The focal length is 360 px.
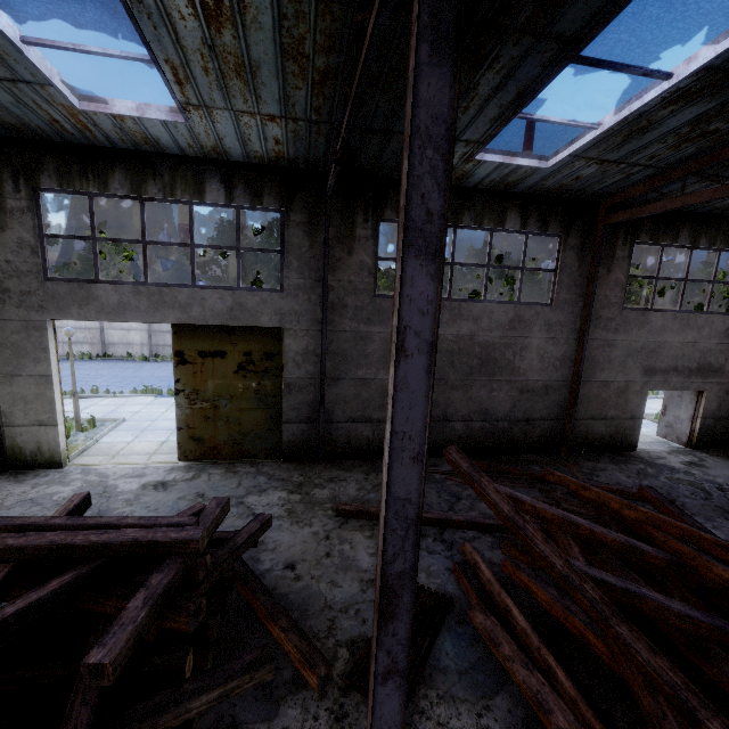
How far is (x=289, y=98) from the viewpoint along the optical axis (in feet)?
21.1

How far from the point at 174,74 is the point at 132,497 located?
8.49 metres

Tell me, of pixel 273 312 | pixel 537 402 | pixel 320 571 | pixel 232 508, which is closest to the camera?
pixel 320 571

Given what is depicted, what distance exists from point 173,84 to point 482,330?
8994 mm

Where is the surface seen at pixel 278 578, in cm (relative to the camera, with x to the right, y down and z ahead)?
(-148, 367, 627)

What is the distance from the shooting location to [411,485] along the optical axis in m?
2.29

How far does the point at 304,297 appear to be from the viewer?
976cm

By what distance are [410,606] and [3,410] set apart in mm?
11352

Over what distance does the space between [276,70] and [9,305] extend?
8249 mm

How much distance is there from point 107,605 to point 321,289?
7.61m

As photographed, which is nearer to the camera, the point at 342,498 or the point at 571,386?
the point at 342,498

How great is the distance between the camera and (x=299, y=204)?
30.5ft

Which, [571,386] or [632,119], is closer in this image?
[632,119]

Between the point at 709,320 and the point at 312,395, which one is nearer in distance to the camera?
the point at 312,395

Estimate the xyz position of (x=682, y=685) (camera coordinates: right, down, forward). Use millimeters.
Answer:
(3250, 3273, 3721)

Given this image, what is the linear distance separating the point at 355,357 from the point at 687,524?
7567mm

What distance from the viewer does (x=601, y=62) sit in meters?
5.50

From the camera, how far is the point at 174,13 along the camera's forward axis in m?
4.77

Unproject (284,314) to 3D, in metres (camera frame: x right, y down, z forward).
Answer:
(-2.15, -1.33, 9.76)

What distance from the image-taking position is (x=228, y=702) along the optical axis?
14.2 ft

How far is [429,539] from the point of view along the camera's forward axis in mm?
7477

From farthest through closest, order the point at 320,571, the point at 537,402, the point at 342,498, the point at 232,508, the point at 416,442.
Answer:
the point at 537,402, the point at 342,498, the point at 232,508, the point at 320,571, the point at 416,442

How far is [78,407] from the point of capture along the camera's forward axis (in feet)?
39.5
